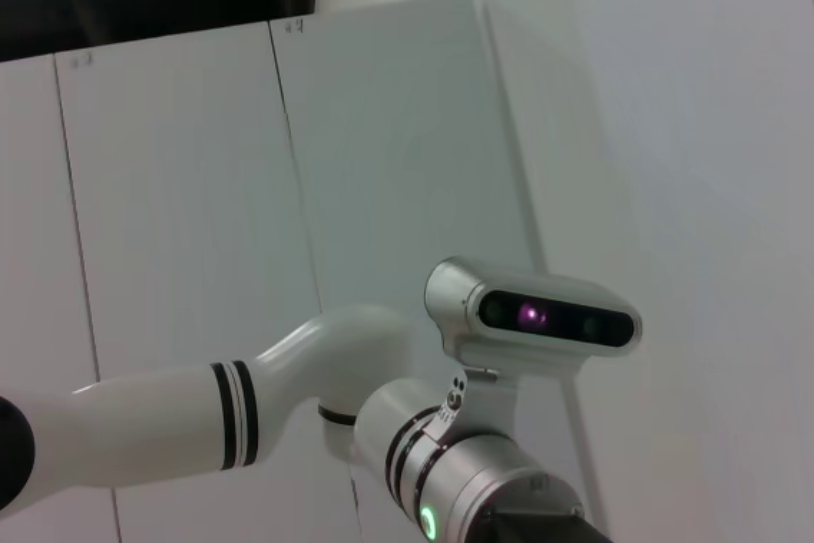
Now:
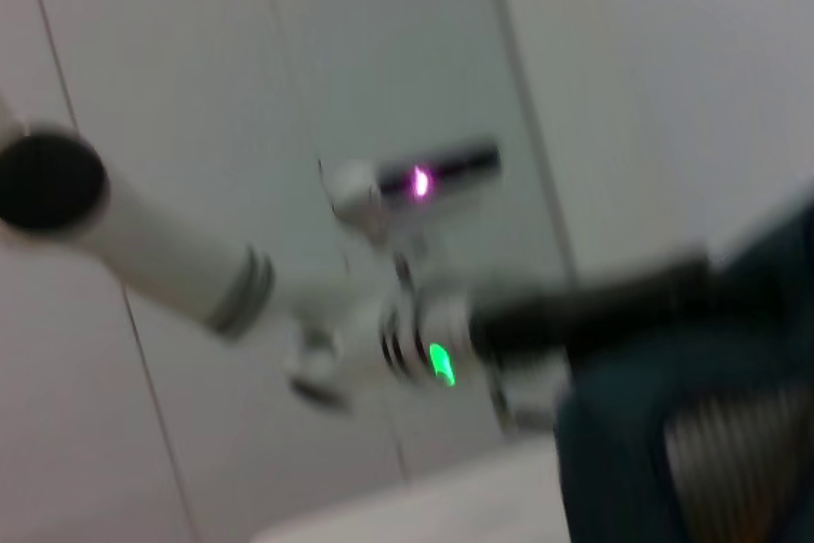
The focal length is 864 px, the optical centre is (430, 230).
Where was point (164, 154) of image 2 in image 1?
[175, 362]
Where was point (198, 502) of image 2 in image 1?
out of view
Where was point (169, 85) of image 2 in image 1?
[190, 292]
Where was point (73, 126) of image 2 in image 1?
[88, 331]
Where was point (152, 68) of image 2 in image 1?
[175, 274]
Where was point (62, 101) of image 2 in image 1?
[80, 304]
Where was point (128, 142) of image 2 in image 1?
[140, 349]
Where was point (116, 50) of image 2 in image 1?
[141, 256]
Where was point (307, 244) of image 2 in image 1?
[315, 466]
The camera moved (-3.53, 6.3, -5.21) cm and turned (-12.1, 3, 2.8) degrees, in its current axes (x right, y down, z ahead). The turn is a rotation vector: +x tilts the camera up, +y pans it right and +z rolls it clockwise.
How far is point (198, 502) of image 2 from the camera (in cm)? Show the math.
In image 1: out of view, so can't triangulate
Depth by eye ≈ 141.9 cm
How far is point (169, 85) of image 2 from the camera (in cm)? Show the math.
In image 1: (190, 292)
Lens distortion: small
Without the rotation = (190, 292) rotated by (12.1, -3, -2.8) degrees = (138, 121)
Parallax in y = 121 - 85 = 36 px
Pixels from centre = 121 - 230 = -109 px
Depth = (focal length · move down - pixels from centre · move ahead) / parallax = (864 · 6.3 - (-109) · (-5.21)) / 36 = (5443.2 - 567.89) / 36 = 4875.31 / 36 = 135.4 cm
